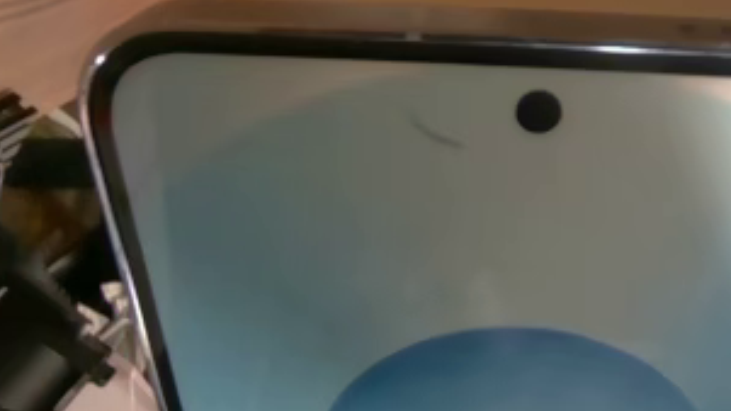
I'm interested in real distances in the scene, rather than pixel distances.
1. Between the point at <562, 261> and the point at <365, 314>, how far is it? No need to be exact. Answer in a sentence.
The point at <365, 314> and the point at <562, 261> sit about 2 cm from each other.
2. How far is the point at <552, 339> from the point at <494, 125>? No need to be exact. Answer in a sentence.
The distance separating the point at <552, 339> and the point at <494, 125> is roughly 2 cm.
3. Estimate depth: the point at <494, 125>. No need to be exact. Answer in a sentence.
Measured from the camera, the point at <494, 125> is 6 cm away.
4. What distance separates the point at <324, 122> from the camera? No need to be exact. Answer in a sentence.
The point at <324, 122> has a depth from the camera of 6 cm.
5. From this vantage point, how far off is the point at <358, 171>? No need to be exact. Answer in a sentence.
The distance between the lens and the point at <358, 171> is 7 cm.
